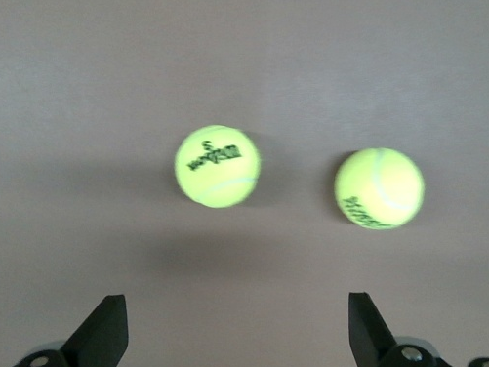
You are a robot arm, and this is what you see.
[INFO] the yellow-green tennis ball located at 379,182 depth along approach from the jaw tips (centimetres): 12.6
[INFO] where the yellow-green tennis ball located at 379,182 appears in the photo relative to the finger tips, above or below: above
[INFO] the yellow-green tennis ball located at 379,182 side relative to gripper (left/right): right
